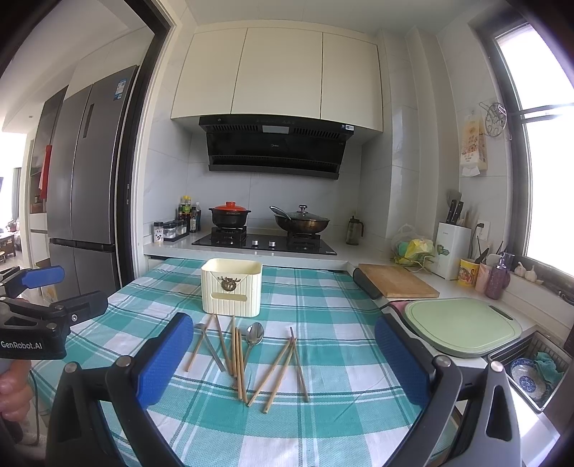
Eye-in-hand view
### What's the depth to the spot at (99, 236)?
approx. 90.6 cm

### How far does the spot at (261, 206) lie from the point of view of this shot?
approx. 153.1 cm

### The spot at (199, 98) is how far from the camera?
approx. 100.3 cm

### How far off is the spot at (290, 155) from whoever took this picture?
approx. 131.5 cm

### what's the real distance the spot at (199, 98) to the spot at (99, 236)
approx. 96.8 cm

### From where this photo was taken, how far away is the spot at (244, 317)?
approx. 57.3 cm

